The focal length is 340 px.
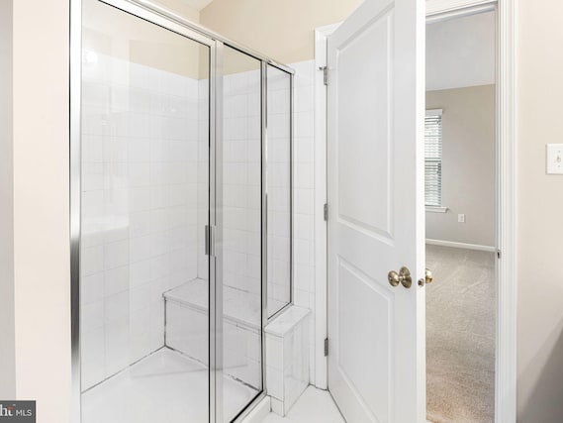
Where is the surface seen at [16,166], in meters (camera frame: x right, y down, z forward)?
(-0.67, -0.11, 0.88)

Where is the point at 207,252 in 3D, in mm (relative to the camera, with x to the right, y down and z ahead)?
(-347, 190, 1616)

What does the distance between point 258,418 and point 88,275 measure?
1190mm

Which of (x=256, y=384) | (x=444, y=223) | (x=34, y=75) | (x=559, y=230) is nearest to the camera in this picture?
(x=34, y=75)

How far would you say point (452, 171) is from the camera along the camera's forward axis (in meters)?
5.34

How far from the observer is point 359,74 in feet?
5.33

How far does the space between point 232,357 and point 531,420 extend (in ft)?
4.57

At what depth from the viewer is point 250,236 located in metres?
1.92

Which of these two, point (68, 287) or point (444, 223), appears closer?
point (68, 287)

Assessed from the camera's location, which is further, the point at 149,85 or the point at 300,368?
the point at 300,368

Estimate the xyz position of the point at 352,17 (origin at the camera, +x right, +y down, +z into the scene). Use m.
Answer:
(0.34, -0.93, 1.65)

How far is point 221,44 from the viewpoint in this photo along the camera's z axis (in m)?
1.59

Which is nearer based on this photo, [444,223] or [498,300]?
[498,300]

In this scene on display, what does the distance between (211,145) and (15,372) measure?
107 centimetres

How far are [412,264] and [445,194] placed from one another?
4.75 meters

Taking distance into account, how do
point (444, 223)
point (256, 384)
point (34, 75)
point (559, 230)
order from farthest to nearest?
point (444, 223) > point (256, 384) > point (559, 230) > point (34, 75)

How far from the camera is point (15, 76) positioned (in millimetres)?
872

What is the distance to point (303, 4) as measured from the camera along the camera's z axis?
2.08 m

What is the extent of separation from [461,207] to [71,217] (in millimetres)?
5469

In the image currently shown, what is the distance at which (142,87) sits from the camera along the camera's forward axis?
60.3 inches

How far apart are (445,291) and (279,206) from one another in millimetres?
2562

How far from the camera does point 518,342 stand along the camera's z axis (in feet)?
5.00

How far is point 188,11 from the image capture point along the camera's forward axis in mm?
2531
